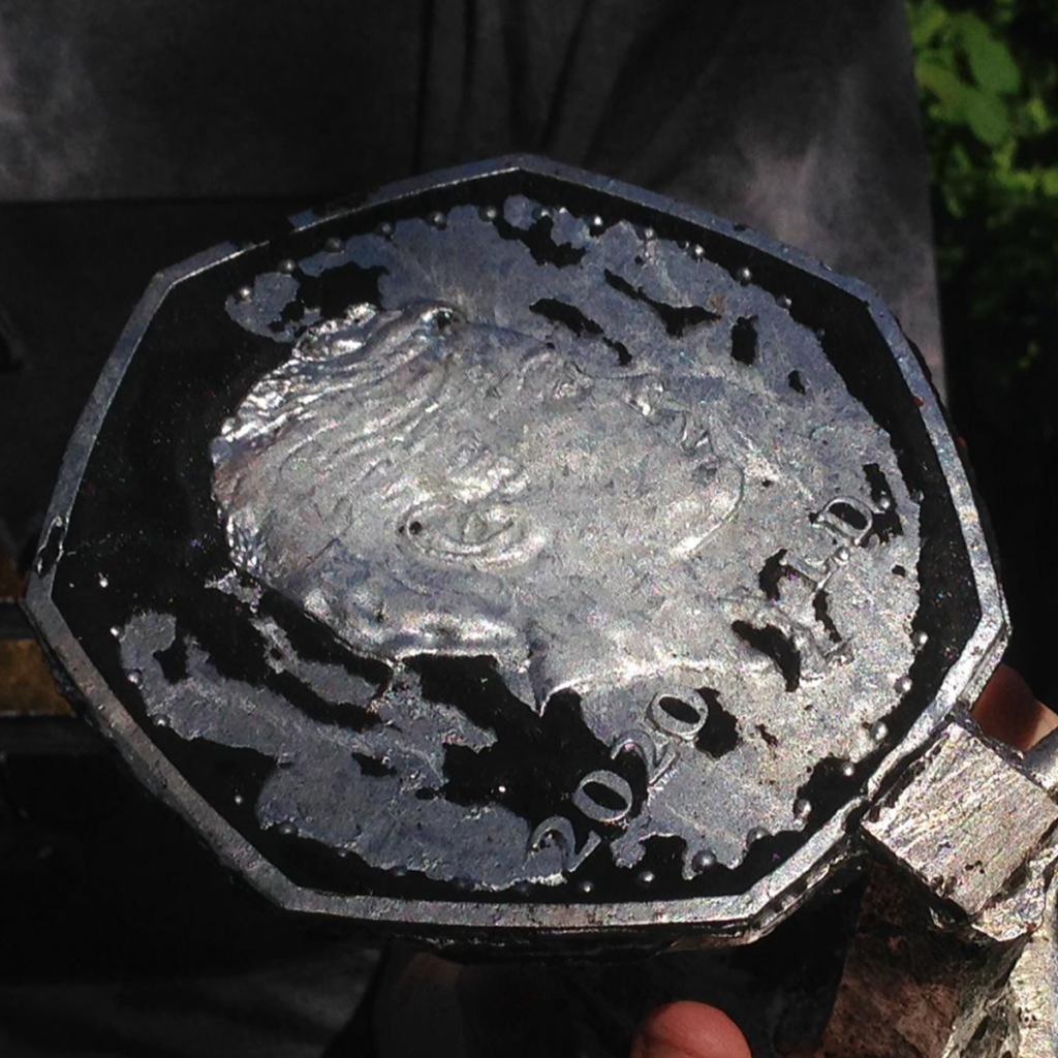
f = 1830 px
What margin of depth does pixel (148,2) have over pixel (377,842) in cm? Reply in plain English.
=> Taking pixel (377,842) as the reference, pixel (148,2) is farther away by 13.4 centimeters.
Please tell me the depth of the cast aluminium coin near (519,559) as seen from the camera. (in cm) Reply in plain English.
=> The scene depth at the cast aluminium coin near (519,559) is 28.8 centimeters.
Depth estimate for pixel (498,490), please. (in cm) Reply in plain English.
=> Measured from the camera, pixel (498,490) is 29.5 centimeters away.
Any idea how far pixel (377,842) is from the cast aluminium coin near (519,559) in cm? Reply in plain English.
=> Pixel (377,842) and the cast aluminium coin near (519,559) sit about 5.1 centimeters from each other.
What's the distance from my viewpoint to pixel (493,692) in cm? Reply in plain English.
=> Seen from the camera, pixel (493,692) lies at a depth of 27.5 centimeters.
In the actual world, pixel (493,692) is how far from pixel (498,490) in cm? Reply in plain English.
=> As the crow flies, pixel (493,692) to pixel (498,490) is 3.6 centimeters.
